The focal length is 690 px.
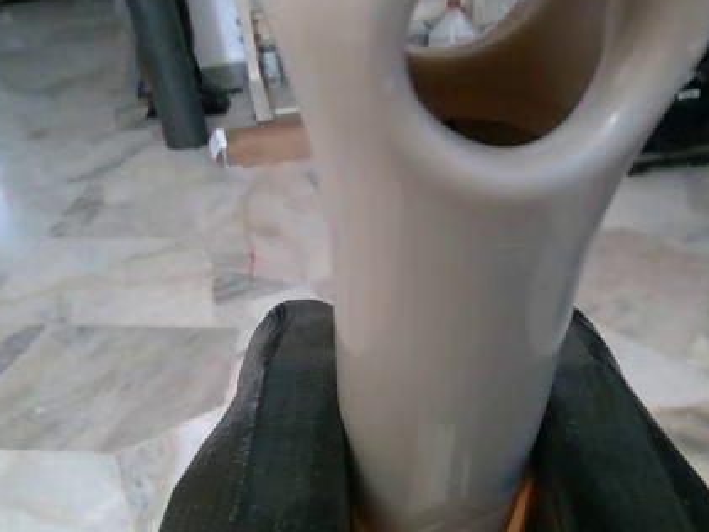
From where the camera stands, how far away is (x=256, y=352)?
8.3 centimetres

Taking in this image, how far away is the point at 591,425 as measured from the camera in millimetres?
65

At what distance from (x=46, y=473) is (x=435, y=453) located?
1109 millimetres

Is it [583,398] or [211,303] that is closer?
[583,398]

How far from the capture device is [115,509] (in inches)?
37.92

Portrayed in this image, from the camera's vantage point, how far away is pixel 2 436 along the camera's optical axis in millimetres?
1088

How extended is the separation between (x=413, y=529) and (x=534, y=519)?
0.040ft

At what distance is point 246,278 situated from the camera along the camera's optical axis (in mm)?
1366

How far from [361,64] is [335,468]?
1.41 inches

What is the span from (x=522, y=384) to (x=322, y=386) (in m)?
0.021

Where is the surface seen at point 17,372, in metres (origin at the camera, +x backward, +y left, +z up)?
(-1.203, 0.589, -0.187)

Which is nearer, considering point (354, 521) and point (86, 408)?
point (354, 521)

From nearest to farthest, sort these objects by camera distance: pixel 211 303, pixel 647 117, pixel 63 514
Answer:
1. pixel 647 117
2. pixel 63 514
3. pixel 211 303

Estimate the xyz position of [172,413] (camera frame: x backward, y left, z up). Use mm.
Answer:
(-1096, 291, -236)

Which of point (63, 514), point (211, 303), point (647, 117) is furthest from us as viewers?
point (211, 303)

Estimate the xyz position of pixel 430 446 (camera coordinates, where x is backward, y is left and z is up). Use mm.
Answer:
(-60, -7, -16)

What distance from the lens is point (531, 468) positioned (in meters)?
0.069

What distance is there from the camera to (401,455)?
0.062m

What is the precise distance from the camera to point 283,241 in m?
1.453

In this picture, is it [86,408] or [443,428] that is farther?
[86,408]

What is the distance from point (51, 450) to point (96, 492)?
0.124m

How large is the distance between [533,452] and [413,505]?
0.013 meters

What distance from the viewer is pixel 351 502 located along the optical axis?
6.9cm
